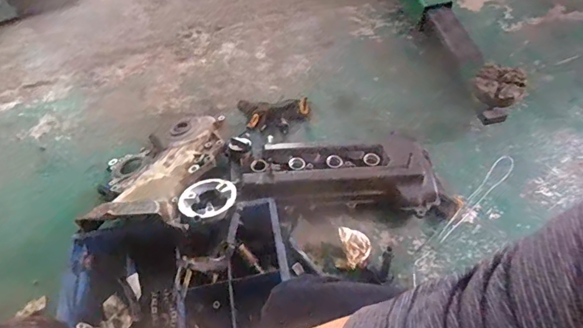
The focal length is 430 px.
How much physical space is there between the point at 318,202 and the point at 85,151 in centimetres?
64.9

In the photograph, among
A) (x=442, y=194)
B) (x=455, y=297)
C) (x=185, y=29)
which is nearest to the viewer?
(x=455, y=297)

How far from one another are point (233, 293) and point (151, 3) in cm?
116.5

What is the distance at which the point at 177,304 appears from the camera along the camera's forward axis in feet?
2.673

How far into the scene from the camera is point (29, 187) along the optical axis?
109.9 centimetres

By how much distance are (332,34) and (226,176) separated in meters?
0.650

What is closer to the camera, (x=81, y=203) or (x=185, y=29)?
(x=81, y=203)

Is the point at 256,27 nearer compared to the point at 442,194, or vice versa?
the point at 442,194

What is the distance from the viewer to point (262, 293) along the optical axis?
2.819ft

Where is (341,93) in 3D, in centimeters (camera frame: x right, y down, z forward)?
(13.9, -19.6, 119.7)

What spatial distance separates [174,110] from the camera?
117.5 centimetres

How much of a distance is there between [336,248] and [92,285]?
0.502 metres

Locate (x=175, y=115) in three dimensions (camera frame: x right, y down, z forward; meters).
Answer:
(-0.305, -0.129, 1.139)

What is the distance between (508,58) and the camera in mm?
1284

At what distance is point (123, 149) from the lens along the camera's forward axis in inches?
45.43

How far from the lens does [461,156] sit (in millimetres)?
1073

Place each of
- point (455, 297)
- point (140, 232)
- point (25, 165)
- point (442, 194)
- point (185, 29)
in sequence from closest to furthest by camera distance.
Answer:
point (455, 297) → point (140, 232) → point (442, 194) → point (25, 165) → point (185, 29)

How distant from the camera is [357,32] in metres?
1.360

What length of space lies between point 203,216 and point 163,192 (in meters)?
0.139

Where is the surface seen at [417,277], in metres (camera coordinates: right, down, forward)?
(0.257, 0.232, 0.886)

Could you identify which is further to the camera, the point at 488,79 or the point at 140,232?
the point at 488,79

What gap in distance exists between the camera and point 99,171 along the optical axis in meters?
1.115

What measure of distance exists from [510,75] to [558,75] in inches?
12.45
